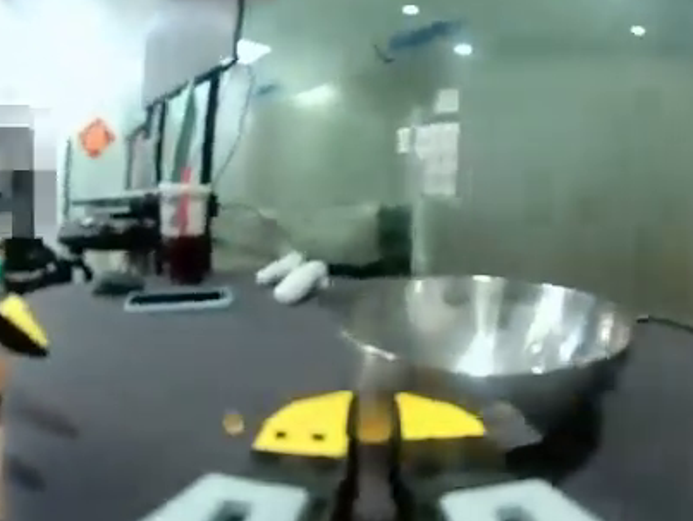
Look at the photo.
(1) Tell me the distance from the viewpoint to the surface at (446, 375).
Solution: Approximately 14.1 centimetres.
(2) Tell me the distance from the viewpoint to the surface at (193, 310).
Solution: Approximately 48.4 centimetres.
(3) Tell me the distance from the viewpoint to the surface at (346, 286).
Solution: Approximately 66.5 centimetres.
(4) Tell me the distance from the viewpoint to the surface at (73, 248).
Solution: Approximately 143.0 centimetres.
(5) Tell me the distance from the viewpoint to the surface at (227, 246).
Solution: Approximately 144.0 centimetres.
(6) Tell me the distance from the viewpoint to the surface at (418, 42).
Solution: Approximately 67.4 centimetres.
